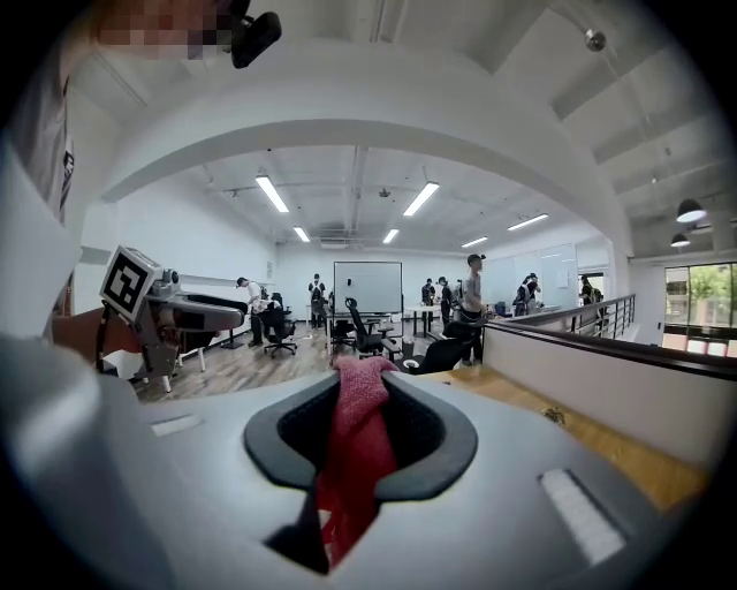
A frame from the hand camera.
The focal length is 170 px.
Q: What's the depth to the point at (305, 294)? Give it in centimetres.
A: 561.5 centimetres
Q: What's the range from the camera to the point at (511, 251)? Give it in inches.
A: 179.0 inches
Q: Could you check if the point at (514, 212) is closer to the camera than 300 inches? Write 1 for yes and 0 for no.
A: 1
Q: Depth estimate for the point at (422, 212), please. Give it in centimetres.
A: 475.9 centimetres
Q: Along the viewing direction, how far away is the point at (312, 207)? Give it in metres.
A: 4.326 metres
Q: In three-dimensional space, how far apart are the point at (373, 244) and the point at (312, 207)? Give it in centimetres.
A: 227.2 centimetres
